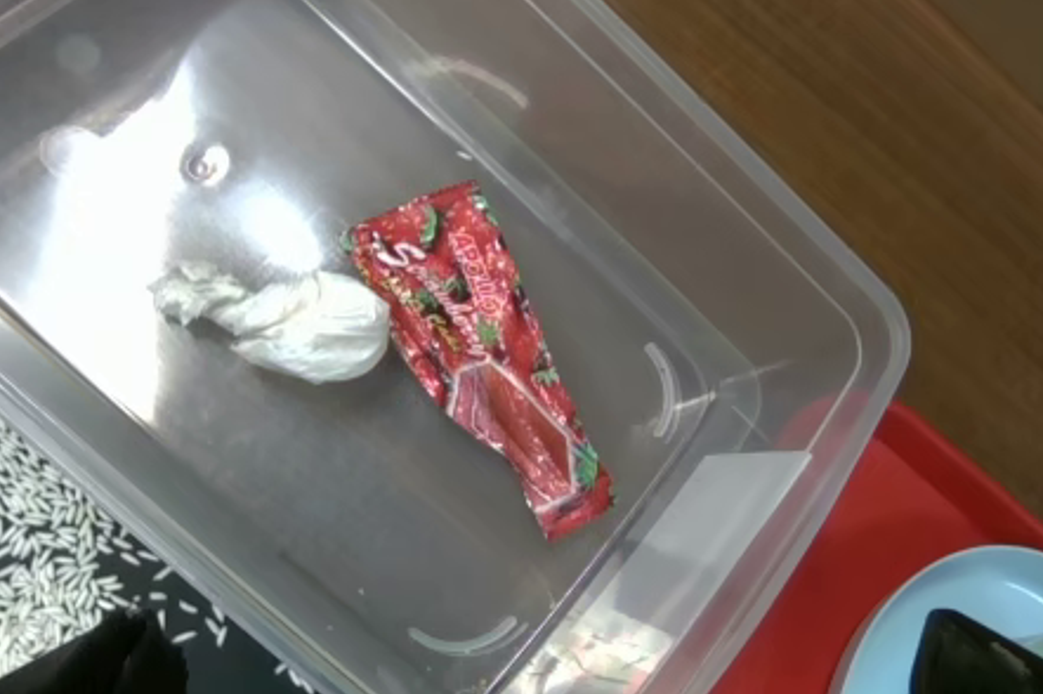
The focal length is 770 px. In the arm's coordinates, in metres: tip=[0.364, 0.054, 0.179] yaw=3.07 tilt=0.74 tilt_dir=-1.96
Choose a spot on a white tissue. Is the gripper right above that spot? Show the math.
White tissue: pixel (307, 326)
Where the gripper would land: (399, 592)
Gap right in the picture ≈ -0.037 m
Gap up in the picture ≈ 0.084 m
Picture right, in the arm's axes = (cos(yaw), sin(yaw)) = (cos(3.07), sin(3.07)) = (-0.997, 0.072)
Picture up, in the arm's axes = (-sin(yaw), cos(yaw)) = (-0.072, -0.997)
Move = gap right * picture right + gap up * picture up = -0.037 * (-0.997, 0.072) + 0.084 * (-0.072, -0.997) = (0.031, -0.086) m
Target = tip + move = (0.364, 0.054) + (0.031, -0.086) = (0.395, -0.032) m
Length of the move = sqrt(0.031^2 + (-0.086)^2) = 0.091 m
Lined up (within 0.02 m)? 0.091 >= 0.02, so no
